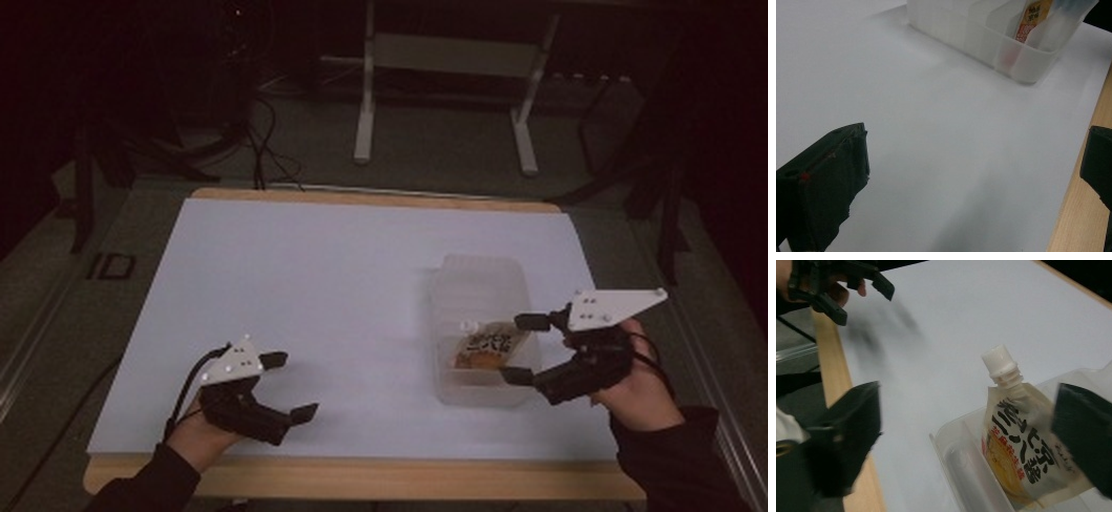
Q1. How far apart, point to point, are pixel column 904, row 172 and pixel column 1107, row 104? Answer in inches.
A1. 12.0 inches.

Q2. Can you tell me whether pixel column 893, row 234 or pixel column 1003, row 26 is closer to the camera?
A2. Pixel column 893, row 234.

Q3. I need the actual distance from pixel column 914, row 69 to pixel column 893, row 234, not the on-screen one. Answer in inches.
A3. 7.4 inches.

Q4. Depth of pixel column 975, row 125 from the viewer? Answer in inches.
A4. 9.0 inches.

